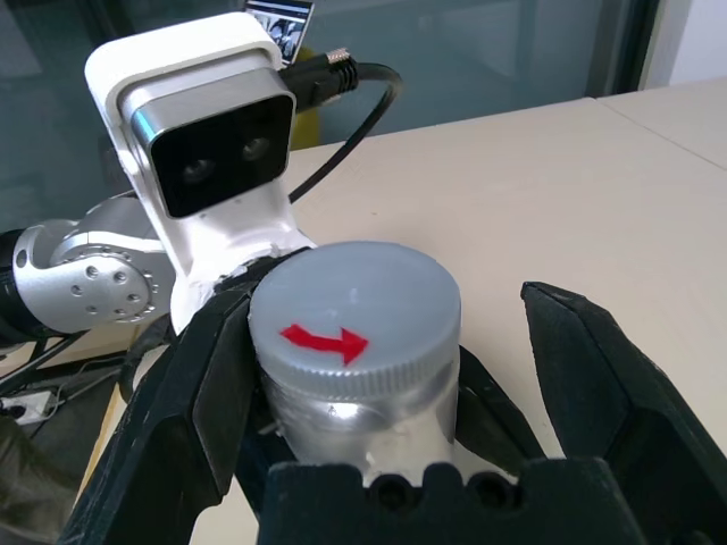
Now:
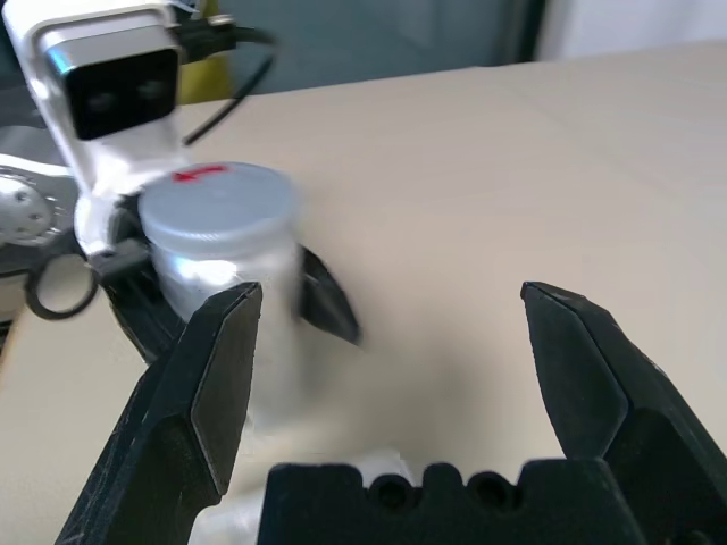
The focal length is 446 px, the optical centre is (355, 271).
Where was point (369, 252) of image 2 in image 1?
[487, 312]
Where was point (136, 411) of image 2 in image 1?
on the gripper
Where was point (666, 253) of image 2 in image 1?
out of view
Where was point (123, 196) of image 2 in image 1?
[224, 278]
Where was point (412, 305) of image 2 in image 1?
hidden
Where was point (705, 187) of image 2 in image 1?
out of view
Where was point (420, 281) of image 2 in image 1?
hidden
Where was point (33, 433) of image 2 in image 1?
hidden
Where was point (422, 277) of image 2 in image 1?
hidden
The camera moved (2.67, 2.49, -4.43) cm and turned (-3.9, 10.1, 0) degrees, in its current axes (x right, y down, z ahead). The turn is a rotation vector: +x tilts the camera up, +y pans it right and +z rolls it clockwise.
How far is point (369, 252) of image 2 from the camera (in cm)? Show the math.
Match in image 1: (487, 312)
Lens distortion: small
Corrected for the turn = (487, 312) rotated by (3.9, -10.1, 0) degrees = (405, 281)
Shift in x = 405 - 369 = 36 px
Pixels from centre = 405 - 355 = 50 px
Depth = (focal length * move right - pixels from centre * move ahead) / shift = (446 * 2.67 - 50 * (-4.43)) / 36 = (1190.82 - (-221.5)) / 36 = 1412.32 / 36 = 39.2 cm
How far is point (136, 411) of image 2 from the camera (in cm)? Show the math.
Match in image 1: it moves with the camera, so can't triangulate
Estimated depth ≈ 7.5 cm
